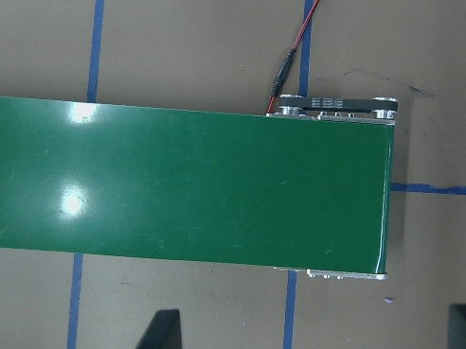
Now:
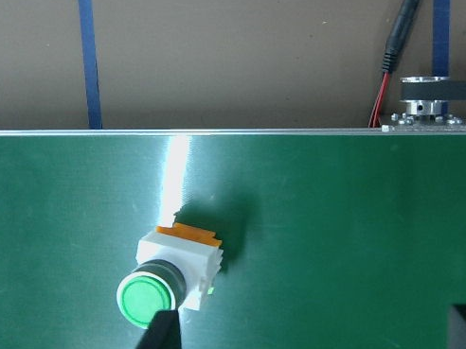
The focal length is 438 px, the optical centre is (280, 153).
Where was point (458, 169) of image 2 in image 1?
[302, 137]
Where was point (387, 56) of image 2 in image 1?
[274, 86]
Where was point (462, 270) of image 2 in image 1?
[302, 192]
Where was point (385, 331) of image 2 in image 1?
[261, 226]
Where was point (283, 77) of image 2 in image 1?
[215, 93]
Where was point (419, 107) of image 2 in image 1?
[288, 110]
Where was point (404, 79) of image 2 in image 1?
[280, 95]
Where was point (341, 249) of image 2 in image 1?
[240, 178]
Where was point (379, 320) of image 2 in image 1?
[258, 219]
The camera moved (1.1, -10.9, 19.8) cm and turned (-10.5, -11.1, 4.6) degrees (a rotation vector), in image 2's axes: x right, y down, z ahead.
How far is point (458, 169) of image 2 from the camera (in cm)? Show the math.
Same point in image 1: (302, 137)
Lens distortion: small
With the camera's turn undone = (302, 137) rotated by (10.5, 11.1, -4.6) degrees = (386, 48)
Disparity in y = 48 - 169 = -121 px
Pixels from centre = 48 - 153 = -105 px
Depth = (focal length · move down - pixels from centre · move ahead) / disparity = (438 · (-10.9) - (-105) · 19.8) / (-121) = (-4774.2 - (-2079)) / (-121) = -2695.2 / (-121) = 22.3 cm
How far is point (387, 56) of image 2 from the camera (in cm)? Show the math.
Same point in image 1: (274, 86)
Lens distortion: small
With the camera's turn undone = (274, 86) rotated by (10.5, 11.1, -4.6) degrees = (352, -4)
Disparity in y = -4 - 56 = -60 px
Pixels from centre = -4 - 153 = -157 px
Depth = (focal length · move down - pixels from centre · move ahead) / disparity = (438 · (-10.9) - (-157) · 19.8) / (-60) = (-4774.2 - (-3108.6)) / (-60) = -1665.6 / (-60) = 27.8 cm
